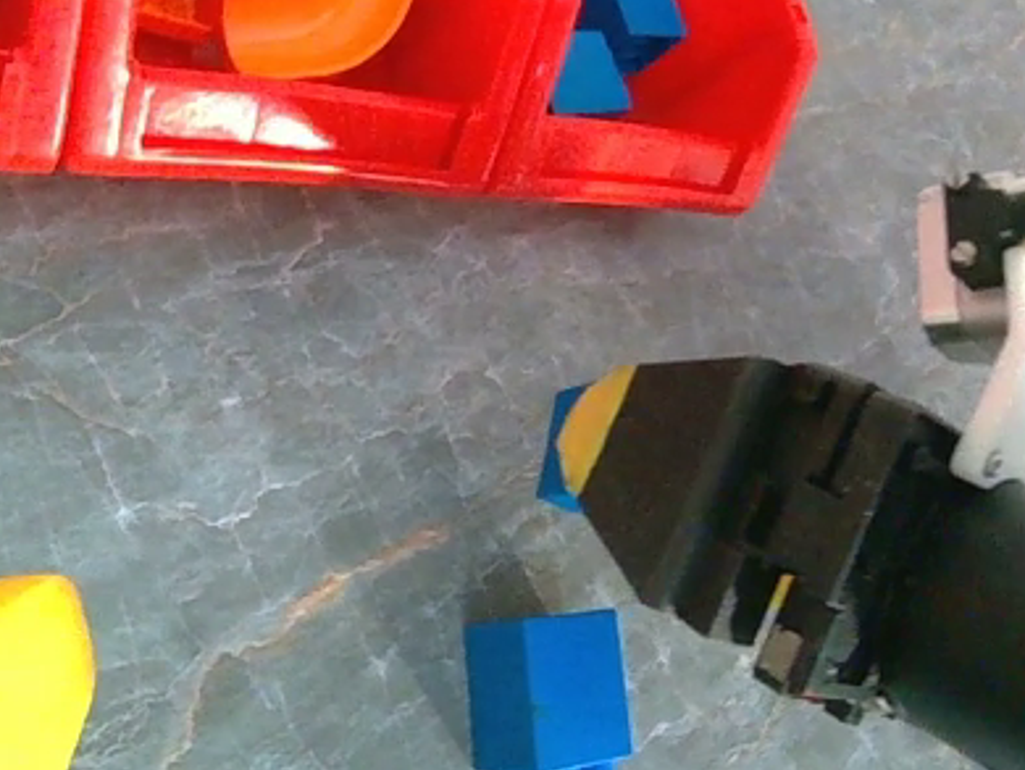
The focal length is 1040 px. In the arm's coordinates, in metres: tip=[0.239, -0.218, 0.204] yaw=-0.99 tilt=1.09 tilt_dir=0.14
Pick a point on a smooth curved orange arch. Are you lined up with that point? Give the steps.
Smooth curved orange arch: pixel (314, 17)
Where the gripper would land if lowered vertically: (58, 715)
Offset right in the picture ≈ 0.023 m
Offset up in the picture ≈ 0.184 m
Picture right, in the arm's axes = (cos(yaw), sin(yaw)) = (cos(-0.99), sin(-0.99)) = (0.549, -0.836)
Picture up, in the arm's axes = (-sin(yaw), cos(yaw)) = (0.836, 0.549)
Move = offset right × picture right + offset up × picture up = 0.023 × (0.549, -0.836) + 0.184 × (0.836, 0.549) = (0.166, 0.082) m
Goal = tip + move = (0.239, -0.218) + (0.166, 0.082) = (0.405, -0.136) m
Distance to move = √(0.166² + 0.082²) = 0.185 m
Lined up (within 0.02 m)? 0.185 ≥ 0.02, so no
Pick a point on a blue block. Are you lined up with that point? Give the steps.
Blue block: pixel (547, 674)
Where the gripper would land if lowered vertically: (58, 715)
Offset right in the picture ≈ 0.111 m
Offset up in the picture ≈ 0.012 m
Picture right, in the arm's axes = (cos(yaw), sin(yaw)) = (cos(-0.99), sin(-0.99)) = (0.549, -0.836)
Picture up, in the arm's axes = (-sin(yaw), cos(yaw)) = (0.836, 0.549)
Move = offset right × picture right + offset up × picture up = 0.111 × (0.549, -0.836) + 0.012 × (0.836, 0.549) = (0.071, -0.086) m
Goal = tip + move = (0.239, -0.218) + (0.071, -0.086) = (0.310, -0.304) m
Distance to move = √(0.071² + (-0.086)²) = 0.112 m
Lined up (within 0.02 m)? 0.112 ≥ 0.02, so no
